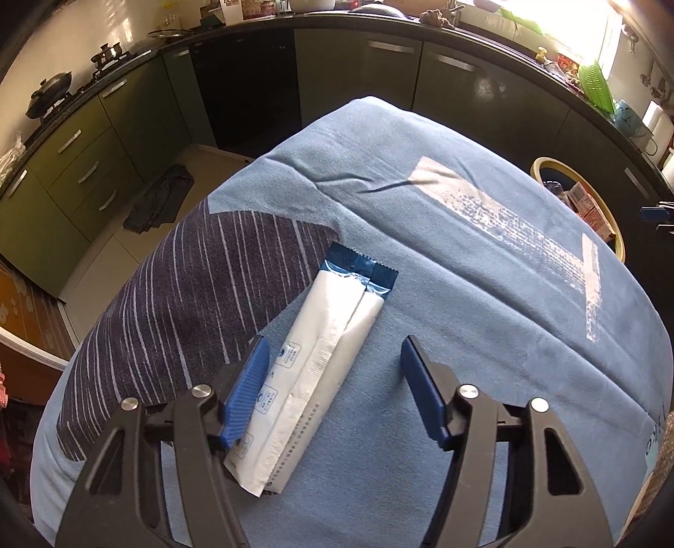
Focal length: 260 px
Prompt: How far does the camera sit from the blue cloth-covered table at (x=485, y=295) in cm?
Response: It's 13.6 cm away.

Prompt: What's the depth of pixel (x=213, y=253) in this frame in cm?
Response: Looks like 12.6 cm.

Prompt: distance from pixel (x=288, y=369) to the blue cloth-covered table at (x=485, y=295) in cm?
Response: My estimate is 11.7 cm.

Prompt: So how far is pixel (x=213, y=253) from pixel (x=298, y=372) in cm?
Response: I'd say 7.6 cm.

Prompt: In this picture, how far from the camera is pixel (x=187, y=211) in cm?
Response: Approximately 113.9 cm.

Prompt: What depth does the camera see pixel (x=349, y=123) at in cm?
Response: Looks like 18.2 cm.

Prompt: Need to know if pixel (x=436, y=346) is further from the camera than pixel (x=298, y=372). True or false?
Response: true

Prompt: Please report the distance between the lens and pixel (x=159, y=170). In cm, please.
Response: Looks like 119.0 cm.

